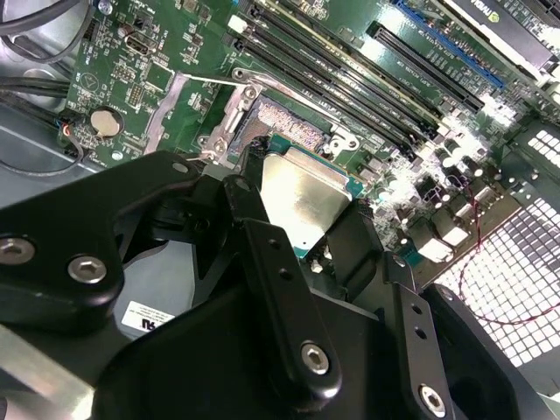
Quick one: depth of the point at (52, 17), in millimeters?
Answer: ~170 millimeters
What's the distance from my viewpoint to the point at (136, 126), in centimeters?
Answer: ~25.1 centimeters
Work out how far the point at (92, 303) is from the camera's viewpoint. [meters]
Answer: ~0.059 meters
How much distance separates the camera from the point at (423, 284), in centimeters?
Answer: ~29.0 centimeters
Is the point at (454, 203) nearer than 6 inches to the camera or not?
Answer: no
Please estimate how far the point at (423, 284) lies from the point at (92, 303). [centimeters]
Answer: ~28.2 centimeters
